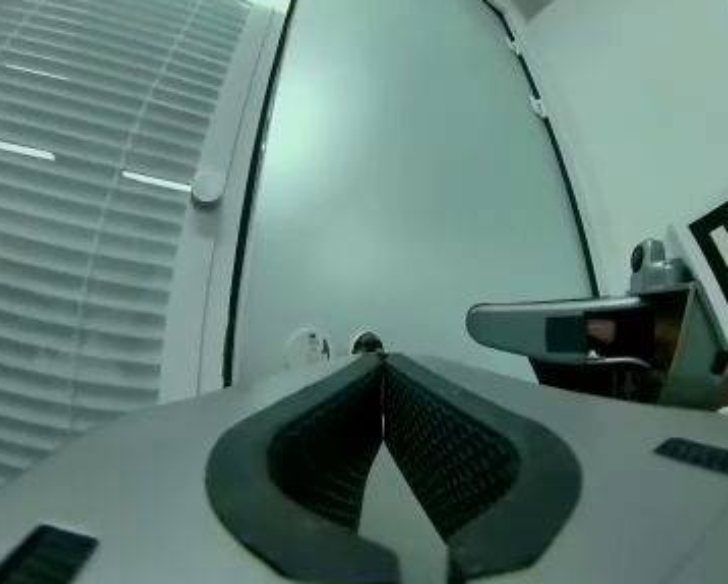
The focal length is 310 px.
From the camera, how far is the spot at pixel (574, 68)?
0.896 meters
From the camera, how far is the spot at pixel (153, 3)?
0.250 meters
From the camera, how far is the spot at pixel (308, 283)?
0.339 meters
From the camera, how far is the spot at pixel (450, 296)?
0.444 meters
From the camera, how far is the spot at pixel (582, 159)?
0.857 meters
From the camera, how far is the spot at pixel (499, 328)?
0.182 meters
